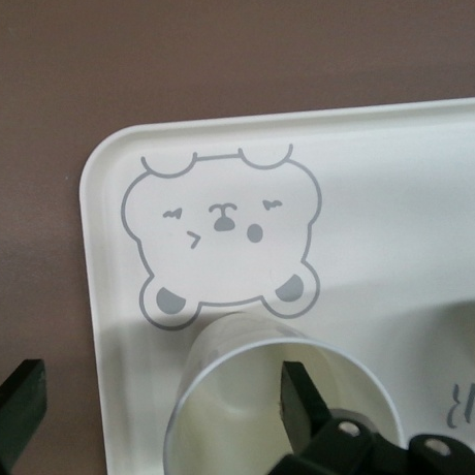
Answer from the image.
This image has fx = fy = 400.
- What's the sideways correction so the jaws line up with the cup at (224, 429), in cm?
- 2.9 cm right
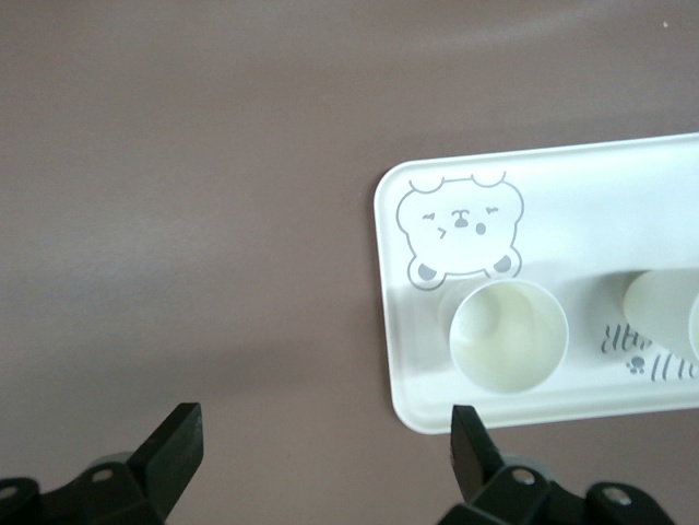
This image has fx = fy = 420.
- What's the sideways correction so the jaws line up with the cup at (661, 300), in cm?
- 23.1 cm right
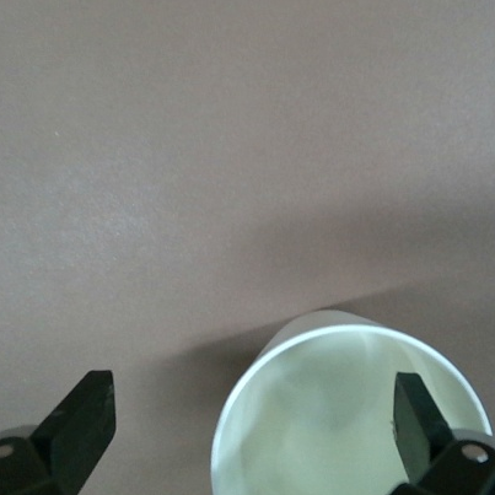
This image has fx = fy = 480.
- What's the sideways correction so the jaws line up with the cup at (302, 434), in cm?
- 1.8 cm right
